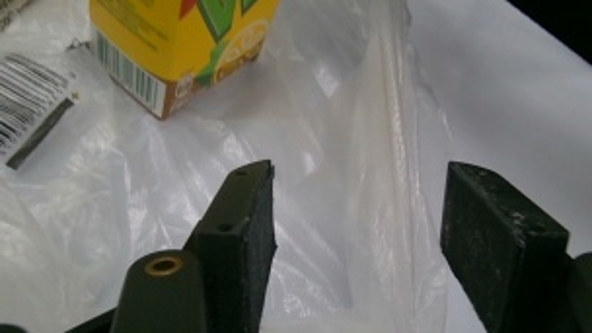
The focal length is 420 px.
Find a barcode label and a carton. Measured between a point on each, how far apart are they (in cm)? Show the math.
Barcode label: pixel (12, 106), depth ≈ 14.8 cm
Carton: pixel (187, 14), depth ≈ 13.4 cm
Gap across the image ≈ 7.1 cm
Depth gap = 14.8 - 13.4 = 1.4 cm
Total distance = sqrt(gap across the image^2 + depth gap^2) = sqrt(7.1^2 + 1.4^2) = 7.2 cm
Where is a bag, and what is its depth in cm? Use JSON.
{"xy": [51, 228], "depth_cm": 14.0}
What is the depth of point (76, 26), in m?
0.180
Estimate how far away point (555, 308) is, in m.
0.076
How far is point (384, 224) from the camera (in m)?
0.192
